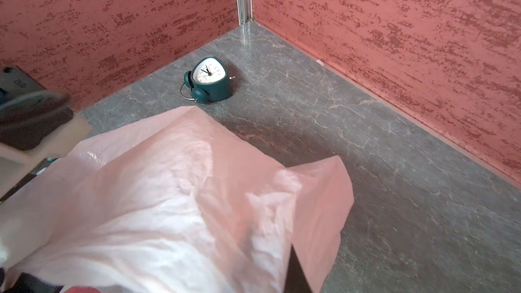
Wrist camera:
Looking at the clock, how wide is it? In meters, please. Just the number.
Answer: 0.102
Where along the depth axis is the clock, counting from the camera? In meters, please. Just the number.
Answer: 0.443
